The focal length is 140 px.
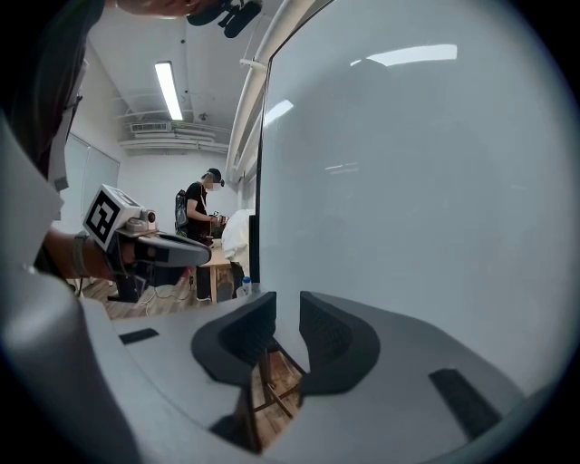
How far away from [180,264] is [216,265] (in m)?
1.058

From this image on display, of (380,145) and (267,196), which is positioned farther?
(267,196)

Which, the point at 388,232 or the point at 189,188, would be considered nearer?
the point at 388,232

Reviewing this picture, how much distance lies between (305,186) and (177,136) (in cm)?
344.5

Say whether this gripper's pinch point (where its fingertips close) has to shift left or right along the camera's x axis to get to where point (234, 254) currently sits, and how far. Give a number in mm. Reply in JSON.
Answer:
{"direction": "left", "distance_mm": 380}

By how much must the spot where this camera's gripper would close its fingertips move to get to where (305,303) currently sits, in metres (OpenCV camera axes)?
(0.019, 0.003, -0.012)

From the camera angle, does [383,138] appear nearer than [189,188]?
Yes

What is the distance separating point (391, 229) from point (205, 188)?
72.08 inches

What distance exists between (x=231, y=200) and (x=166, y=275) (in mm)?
3094

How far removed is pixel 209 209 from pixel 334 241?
3171 millimetres

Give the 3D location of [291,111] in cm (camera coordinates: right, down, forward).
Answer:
(0.2, -21.7, 20.9)

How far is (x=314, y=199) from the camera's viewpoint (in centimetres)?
17.9

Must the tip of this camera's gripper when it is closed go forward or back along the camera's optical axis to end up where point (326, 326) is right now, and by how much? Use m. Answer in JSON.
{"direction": "back", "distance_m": 0.034}

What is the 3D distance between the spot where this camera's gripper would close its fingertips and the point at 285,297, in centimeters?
16.0

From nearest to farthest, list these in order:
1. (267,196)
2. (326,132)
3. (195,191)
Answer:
(326,132) → (267,196) → (195,191)

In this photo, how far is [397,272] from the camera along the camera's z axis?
0.101 meters

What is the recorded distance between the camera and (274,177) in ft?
0.863

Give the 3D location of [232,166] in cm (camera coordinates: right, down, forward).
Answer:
(-96.7, -103.5, 209.1)

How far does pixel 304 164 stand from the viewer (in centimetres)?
19.0

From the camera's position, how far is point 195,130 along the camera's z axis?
2180 mm

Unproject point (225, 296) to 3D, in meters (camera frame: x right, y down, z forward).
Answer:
(-0.354, 0.377, 0.662)

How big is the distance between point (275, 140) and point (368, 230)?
253mm

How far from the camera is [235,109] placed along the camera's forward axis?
6.500ft

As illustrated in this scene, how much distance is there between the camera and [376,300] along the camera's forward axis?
115 millimetres

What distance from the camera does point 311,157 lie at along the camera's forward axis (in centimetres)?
17.9

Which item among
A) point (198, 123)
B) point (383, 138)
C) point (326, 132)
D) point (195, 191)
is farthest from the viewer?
point (198, 123)

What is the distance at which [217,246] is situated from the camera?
5.298 ft
